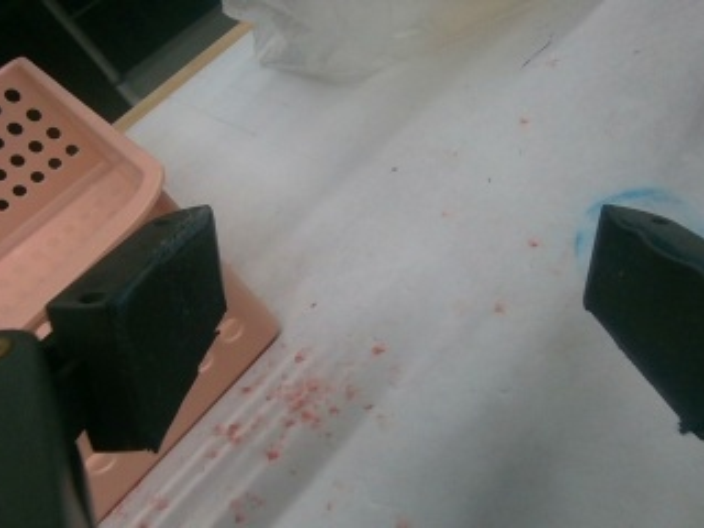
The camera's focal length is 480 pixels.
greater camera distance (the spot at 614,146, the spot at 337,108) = spot at 337,108
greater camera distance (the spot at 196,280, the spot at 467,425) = spot at 467,425
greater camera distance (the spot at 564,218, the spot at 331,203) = spot at 331,203
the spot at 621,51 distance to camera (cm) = 21.3
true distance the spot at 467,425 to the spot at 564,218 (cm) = 8.4
